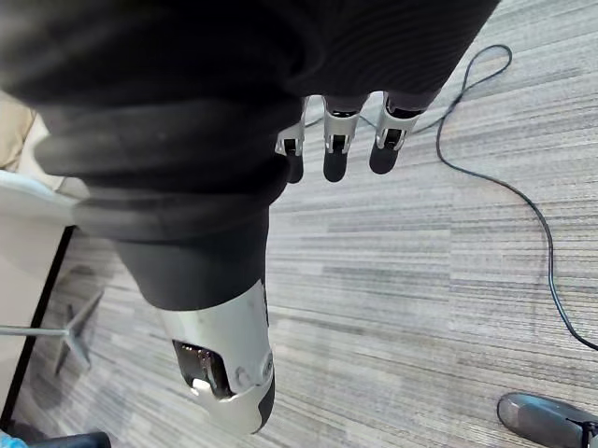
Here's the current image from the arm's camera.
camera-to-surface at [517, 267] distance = 21 inches
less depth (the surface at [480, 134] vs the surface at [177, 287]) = The surface at [177, 287]
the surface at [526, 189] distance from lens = 22 inches
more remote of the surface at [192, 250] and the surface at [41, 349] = The surface at [41, 349]
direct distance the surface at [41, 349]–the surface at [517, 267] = 83 inches
